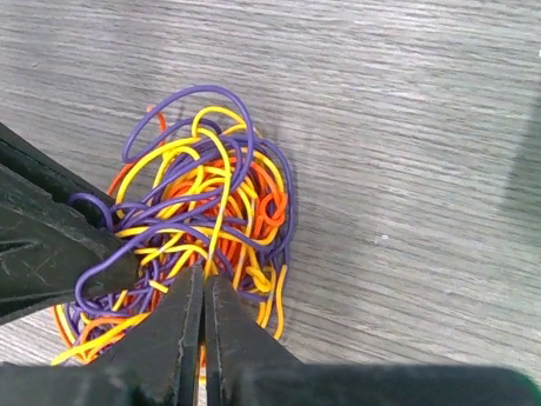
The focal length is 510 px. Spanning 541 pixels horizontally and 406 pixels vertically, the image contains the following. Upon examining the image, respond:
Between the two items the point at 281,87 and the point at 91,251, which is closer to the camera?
the point at 91,251

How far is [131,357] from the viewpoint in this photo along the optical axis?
0.081 m

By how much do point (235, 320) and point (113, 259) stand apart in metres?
0.057

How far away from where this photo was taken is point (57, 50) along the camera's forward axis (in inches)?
8.10

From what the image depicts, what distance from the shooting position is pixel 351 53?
176mm

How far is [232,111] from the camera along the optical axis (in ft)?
0.596

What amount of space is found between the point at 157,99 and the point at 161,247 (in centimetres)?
6.9

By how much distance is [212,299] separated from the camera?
0.116 metres

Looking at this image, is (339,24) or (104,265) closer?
(104,265)

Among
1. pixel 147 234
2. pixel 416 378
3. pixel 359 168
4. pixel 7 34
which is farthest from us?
pixel 7 34

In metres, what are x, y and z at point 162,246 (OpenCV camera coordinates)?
(-0.033, 0.013, 0.151)

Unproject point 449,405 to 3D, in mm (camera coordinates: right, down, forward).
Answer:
(12, 13, 34)

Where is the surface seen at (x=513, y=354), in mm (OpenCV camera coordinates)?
(73, 46, 160)

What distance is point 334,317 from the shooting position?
0.174 meters

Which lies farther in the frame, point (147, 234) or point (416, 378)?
point (147, 234)

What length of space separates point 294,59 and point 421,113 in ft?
0.152

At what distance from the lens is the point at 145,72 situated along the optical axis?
0.639 feet

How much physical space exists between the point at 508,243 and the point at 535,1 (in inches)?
2.84

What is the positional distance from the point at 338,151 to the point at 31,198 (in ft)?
0.324

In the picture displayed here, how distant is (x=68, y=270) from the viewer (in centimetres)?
14.3

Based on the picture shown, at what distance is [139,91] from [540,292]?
0.153 metres

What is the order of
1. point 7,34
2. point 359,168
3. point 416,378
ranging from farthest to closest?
point 7,34 > point 359,168 > point 416,378

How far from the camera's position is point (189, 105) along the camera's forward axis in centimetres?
18.9
